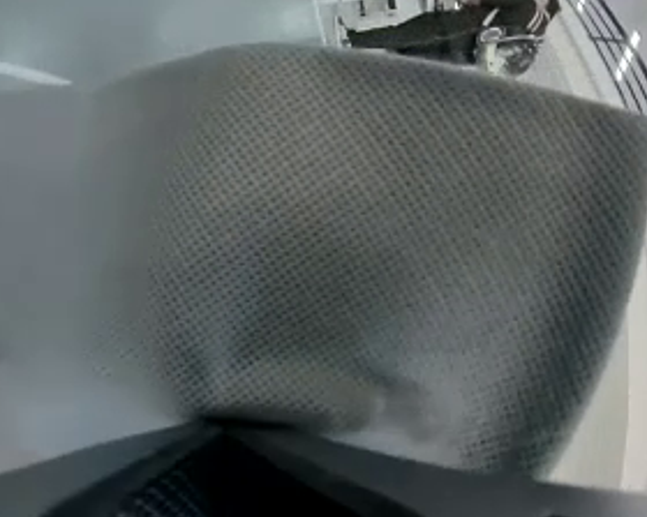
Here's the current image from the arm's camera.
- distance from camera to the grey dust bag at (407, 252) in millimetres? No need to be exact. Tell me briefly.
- Its depth is about 95 mm.
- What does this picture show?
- A large piece of grey, dimpled fabric-like material fills most of a close-up view, with a pale surface behind it and some dark and metallic items at the top edge.
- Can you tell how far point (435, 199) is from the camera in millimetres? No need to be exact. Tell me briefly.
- Roughly 95 mm from the viewpoint.
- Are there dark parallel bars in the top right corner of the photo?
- Yes, there are.
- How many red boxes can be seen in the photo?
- There are no red boxes in view.
